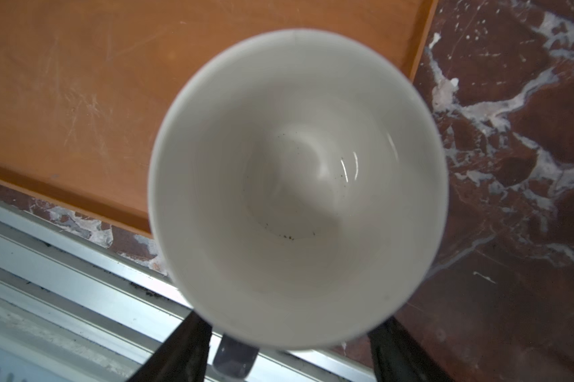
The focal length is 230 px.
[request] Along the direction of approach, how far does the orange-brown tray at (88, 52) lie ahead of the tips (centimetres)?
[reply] approx. 11.7 centimetres
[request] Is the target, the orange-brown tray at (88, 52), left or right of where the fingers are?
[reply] left
